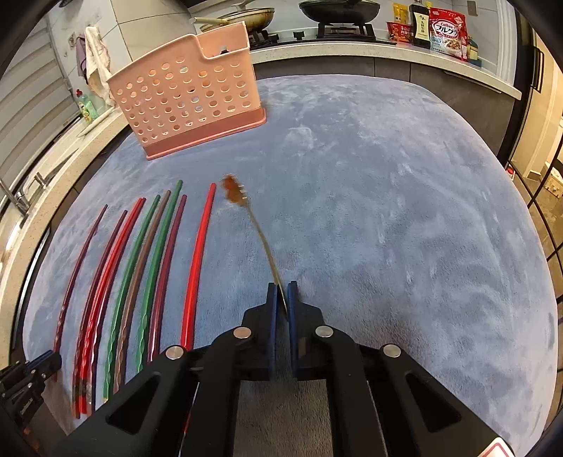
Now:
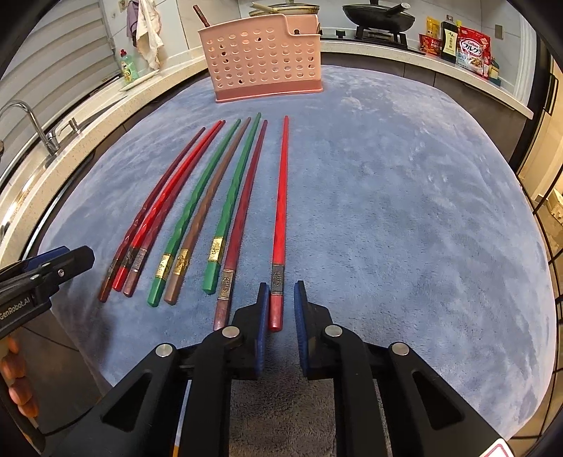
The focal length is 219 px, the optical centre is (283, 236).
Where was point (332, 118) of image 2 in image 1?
[267, 178]
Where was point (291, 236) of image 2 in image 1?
hidden
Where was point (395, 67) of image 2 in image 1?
[363, 64]
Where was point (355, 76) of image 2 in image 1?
[313, 87]
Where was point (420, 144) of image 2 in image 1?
[397, 203]
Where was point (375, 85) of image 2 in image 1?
[337, 98]
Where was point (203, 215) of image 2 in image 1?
[122, 360]
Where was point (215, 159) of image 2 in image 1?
[127, 275]
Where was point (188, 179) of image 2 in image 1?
[109, 299]
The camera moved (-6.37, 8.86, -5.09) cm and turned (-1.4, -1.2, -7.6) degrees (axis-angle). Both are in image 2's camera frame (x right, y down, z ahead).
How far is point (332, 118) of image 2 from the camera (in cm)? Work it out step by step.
Same point in image 1: (267, 178)
Lens distortion: too large to triangulate
Depth by eye ≈ 23.7 cm
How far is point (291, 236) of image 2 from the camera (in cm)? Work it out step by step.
Same point in image 1: hidden, so can't triangulate
Depth by eye ≈ 14.7 cm
